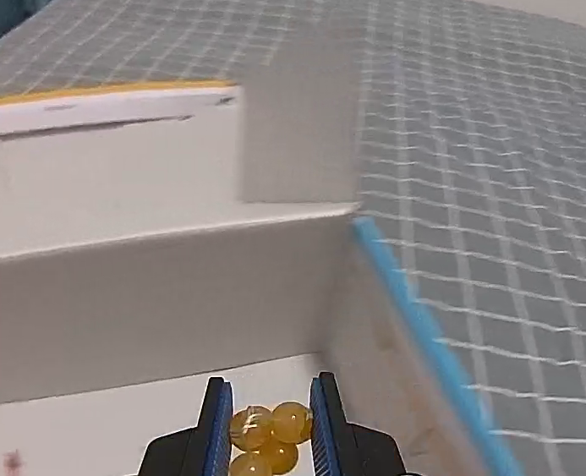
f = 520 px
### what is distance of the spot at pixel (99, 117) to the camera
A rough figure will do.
approximately 0.43 m

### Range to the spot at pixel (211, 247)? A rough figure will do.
approximately 0.25 m

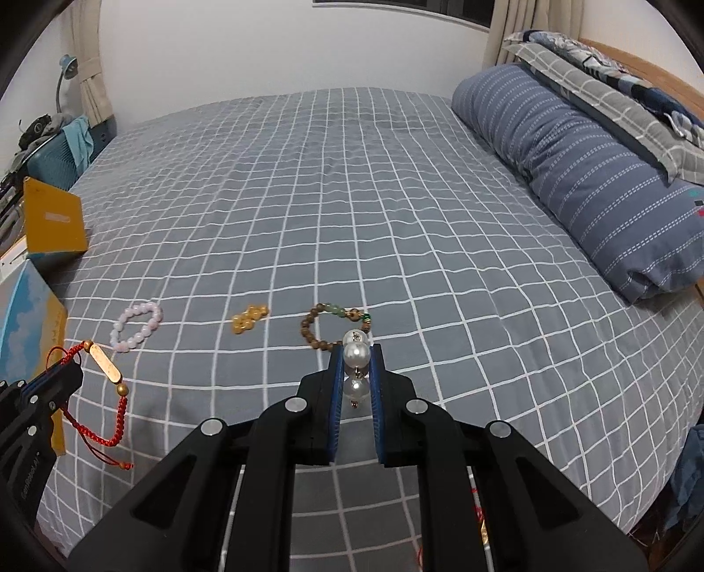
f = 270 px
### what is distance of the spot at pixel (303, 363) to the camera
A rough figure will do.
approximately 0.23 m

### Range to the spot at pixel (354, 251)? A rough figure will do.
approximately 0.33 m

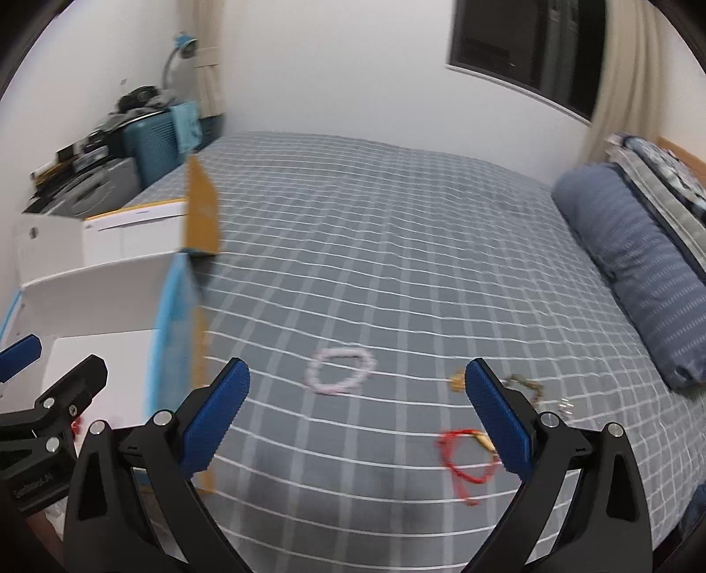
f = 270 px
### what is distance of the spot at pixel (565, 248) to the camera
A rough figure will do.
approximately 0.65 m

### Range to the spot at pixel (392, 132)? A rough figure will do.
approximately 0.97 m

